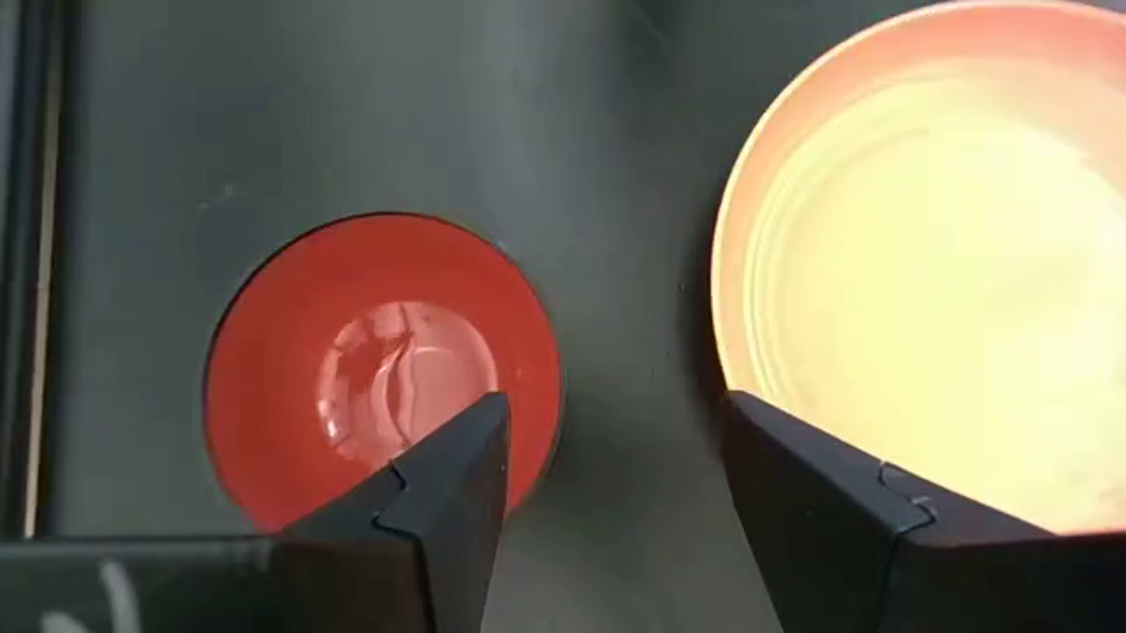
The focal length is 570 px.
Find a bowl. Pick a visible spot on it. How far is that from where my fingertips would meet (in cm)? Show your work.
Where the fingertips would meet: at (620, 421), depth ≈ 11.0 cm
Bowl: at (352, 387), depth ≈ 20.9 cm
Ahead = object depth - fingertip depth = 20.9 - 11.0 = 9.9 cm
Right of the fingertips ≈ -8.9 cm
Down from the fingertips ≈ 0.5 cm
Distance = √(ahead² + right² + down²) = √(9.9² + (-8.9)² + 0.5²) = 13.3 cm
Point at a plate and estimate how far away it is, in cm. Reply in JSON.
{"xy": [931, 264], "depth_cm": 24.0}
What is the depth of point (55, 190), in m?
0.26
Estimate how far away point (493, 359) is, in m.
0.20
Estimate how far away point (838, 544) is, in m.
0.07
